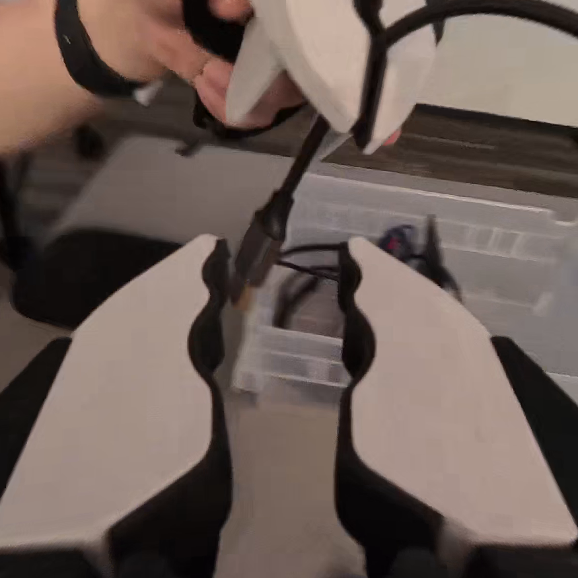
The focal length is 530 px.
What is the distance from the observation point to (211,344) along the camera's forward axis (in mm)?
102

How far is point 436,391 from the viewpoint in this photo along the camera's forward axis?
8.4 centimetres

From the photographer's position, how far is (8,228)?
3.305 feet

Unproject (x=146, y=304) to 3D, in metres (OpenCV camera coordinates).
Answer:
(-0.028, 0.003, 0.103)

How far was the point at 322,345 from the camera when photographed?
344 mm

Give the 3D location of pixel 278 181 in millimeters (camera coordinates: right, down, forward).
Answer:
(-14, -139, 681)

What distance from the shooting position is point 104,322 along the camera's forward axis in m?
0.098

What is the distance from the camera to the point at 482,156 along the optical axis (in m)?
2.551

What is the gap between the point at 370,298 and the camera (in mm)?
105

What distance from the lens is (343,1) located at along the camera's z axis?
0.139m

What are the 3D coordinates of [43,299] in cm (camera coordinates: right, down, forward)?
(-21.3, 0.9, 46.2)

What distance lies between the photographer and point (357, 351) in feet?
0.326
